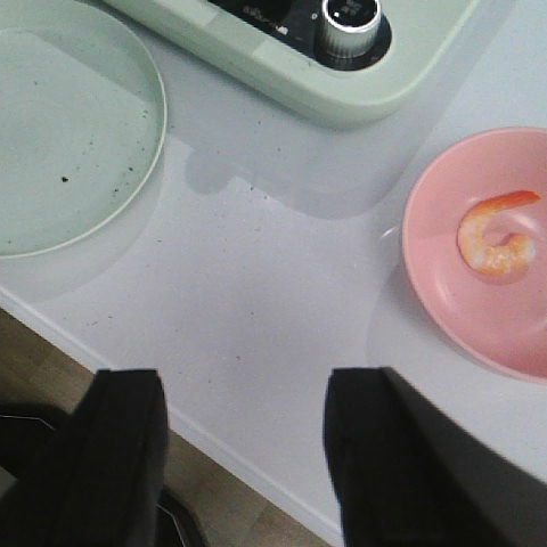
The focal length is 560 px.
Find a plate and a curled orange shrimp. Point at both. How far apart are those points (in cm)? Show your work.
Plate: pixel (521, 321), depth: about 31.8 cm
Curled orange shrimp: pixel (511, 256), depth: about 32.5 cm
Offset in the image plane: about 3.7 cm
Depth offset = 32.5 - 31.8 = 0.7 cm
Distance = sqrt(offset in the image plane^2 + depth offset^2) = sqrt(3.7^2 + 0.7^2) = 3.8 cm
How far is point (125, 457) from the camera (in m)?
0.084
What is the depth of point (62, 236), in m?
0.337
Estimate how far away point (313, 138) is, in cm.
36.5
